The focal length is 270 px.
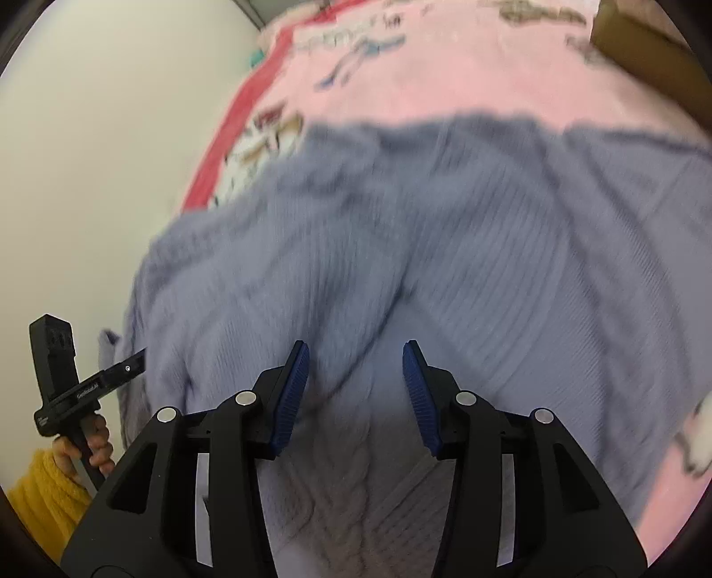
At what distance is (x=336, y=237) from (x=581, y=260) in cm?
13.6

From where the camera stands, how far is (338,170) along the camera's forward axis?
0.529 ft

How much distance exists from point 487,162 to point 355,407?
6.61 inches

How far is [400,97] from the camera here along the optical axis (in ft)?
0.796

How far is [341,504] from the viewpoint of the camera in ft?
0.367

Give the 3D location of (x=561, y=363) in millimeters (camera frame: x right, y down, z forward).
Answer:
(95, 36, 95)

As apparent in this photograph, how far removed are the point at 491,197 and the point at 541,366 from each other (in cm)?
10.1

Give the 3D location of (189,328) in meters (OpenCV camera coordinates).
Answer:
(-0.124, 0.034, 0.179)

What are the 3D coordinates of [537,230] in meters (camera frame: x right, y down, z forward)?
(0.101, -0.029, 0.125)

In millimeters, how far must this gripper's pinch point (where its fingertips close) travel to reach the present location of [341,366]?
16

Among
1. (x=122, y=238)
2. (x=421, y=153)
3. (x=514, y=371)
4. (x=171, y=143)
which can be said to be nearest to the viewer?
(x=514, y=371)

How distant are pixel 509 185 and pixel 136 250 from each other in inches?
31.20

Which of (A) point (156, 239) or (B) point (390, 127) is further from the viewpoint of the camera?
(A) point (156, 239)

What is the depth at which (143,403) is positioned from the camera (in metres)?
0.244

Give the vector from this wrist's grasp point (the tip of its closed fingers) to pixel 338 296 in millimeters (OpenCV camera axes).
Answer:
(-9, -30, 19)

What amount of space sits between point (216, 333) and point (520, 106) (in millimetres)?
302

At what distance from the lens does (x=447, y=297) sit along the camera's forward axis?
0.138 metres

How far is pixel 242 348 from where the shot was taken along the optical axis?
0.149m

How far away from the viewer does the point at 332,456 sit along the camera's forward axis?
125mm

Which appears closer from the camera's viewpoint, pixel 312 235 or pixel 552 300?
pixel 552 300

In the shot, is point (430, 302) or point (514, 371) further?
point (430, 302)

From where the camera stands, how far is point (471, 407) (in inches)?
2.82

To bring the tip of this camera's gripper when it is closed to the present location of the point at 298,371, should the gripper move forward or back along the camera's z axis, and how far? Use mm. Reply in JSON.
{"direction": "back", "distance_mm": 23}

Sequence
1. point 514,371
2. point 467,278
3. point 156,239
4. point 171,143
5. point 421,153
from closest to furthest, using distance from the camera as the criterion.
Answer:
point 514,371 → point 467,278 → point 421,153 → point 156,239 → point 171,143

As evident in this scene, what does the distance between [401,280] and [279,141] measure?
287 mm

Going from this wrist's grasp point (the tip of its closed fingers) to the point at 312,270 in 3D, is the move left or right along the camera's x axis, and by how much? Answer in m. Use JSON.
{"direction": "left", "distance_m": 0.024}

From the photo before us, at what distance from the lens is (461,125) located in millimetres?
163
